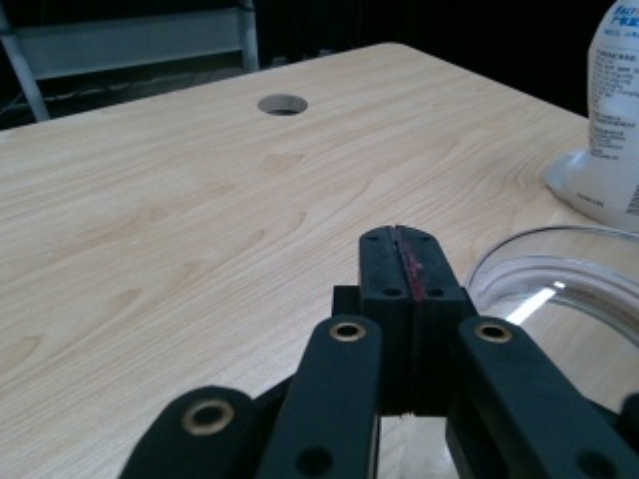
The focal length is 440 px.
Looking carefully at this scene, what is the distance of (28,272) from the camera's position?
0.259m

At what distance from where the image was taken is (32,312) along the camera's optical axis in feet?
0.782

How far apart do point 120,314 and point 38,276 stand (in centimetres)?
6.0

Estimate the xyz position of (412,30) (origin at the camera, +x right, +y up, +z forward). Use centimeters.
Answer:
(26.6, 59.6, 121.7)

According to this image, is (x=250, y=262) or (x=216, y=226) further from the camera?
(x=216, y=226)

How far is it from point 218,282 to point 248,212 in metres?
0.066

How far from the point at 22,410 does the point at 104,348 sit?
3.9 cm

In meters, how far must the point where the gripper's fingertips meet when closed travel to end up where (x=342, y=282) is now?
0.147

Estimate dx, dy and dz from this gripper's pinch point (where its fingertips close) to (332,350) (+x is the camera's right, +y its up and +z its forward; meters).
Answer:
(-0.016, -0.010, -0.045)

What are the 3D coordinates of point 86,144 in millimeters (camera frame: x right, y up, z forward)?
(-188, 77, 364)

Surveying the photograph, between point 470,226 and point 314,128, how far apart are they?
0.175m

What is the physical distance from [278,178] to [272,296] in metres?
0.118

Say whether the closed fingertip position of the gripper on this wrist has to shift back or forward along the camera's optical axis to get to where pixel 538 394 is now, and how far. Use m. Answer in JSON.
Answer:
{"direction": "back", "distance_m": 0.057}

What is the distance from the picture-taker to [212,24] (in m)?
1.549

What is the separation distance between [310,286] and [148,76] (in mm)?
1545

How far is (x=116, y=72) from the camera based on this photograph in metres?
1.491

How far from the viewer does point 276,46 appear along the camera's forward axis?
1807 mm

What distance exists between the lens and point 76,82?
4.819 feet

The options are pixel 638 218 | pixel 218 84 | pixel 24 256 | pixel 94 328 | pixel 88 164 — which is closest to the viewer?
pixel 94 328

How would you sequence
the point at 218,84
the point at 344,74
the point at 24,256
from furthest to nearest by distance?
the point at 344,74 → the point at 218,84 → the point at 24,256

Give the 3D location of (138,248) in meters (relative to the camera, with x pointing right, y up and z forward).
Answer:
(-0.111, -0.006, 0.276)

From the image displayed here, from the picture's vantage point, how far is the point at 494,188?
33.8cm

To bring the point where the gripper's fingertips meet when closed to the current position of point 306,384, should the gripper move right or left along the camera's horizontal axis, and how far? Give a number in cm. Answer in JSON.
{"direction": "left", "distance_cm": 2.0}

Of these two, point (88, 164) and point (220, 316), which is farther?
point (88, 164)

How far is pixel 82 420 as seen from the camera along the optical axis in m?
0.195

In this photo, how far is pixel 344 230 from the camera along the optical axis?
29.4 cm

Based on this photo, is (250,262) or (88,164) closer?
(250,262)
